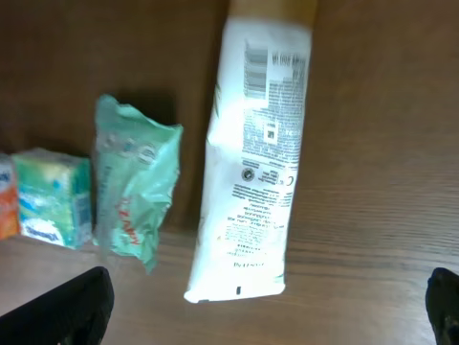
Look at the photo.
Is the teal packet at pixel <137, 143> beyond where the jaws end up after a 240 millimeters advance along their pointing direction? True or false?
False

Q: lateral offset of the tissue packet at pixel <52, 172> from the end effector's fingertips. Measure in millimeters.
Left: 164 millimeters

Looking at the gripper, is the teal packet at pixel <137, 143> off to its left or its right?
Left

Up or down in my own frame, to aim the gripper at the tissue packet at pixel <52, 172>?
Down

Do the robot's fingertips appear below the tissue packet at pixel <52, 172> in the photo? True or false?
True

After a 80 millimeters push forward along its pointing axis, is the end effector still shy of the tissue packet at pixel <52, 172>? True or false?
True

